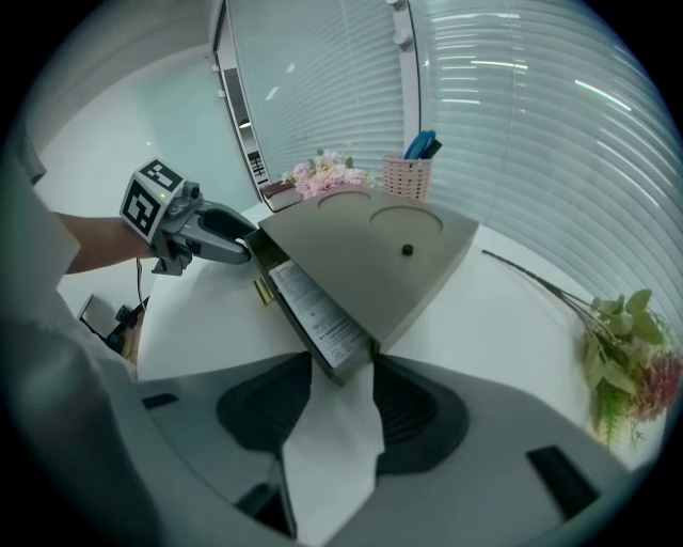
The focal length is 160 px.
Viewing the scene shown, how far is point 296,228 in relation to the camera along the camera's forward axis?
0.192m

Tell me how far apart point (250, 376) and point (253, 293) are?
0.158 meters

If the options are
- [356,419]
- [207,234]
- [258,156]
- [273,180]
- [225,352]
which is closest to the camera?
[356,419]

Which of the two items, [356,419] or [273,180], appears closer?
[356,419]

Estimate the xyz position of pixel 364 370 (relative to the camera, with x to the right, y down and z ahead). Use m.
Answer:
(0.017, 0.078, 0.116)

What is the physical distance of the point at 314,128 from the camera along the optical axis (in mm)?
450

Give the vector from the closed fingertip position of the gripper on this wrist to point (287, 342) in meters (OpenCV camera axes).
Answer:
(-0.046, 0.013, 0.036)

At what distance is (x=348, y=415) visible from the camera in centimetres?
9.4

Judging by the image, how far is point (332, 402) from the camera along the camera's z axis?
0.335 feet

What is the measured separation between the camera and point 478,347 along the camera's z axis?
0.109m

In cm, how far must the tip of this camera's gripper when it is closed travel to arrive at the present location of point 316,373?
3.6

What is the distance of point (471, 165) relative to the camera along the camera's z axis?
21.5 centimetres

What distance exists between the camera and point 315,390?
0.110 m

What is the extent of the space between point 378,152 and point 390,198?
24.0cm

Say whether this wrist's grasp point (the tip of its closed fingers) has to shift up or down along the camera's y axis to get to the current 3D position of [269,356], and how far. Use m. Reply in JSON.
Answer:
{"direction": "down", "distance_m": 0.025}

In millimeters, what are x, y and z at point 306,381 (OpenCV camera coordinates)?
(-24, 72, 93)

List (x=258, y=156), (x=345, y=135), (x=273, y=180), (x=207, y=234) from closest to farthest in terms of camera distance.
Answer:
(x=207, y=234) < (x=345, y=135) < (x=273, y=180) < (x=258, y=156)

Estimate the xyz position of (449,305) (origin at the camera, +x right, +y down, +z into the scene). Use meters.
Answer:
(0.109, 0.033, 0.144)

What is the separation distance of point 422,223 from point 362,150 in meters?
0.358

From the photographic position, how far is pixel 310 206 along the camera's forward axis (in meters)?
0.235

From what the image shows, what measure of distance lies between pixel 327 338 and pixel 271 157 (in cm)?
113.4

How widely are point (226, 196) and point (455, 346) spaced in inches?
89.61

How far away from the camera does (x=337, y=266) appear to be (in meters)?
0.133

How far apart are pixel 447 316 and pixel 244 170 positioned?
2.274m

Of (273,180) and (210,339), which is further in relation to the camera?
(273,180)

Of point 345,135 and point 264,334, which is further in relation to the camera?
point 345,135

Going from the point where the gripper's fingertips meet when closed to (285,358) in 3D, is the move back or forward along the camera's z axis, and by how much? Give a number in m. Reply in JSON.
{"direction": "back", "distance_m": 0.024}
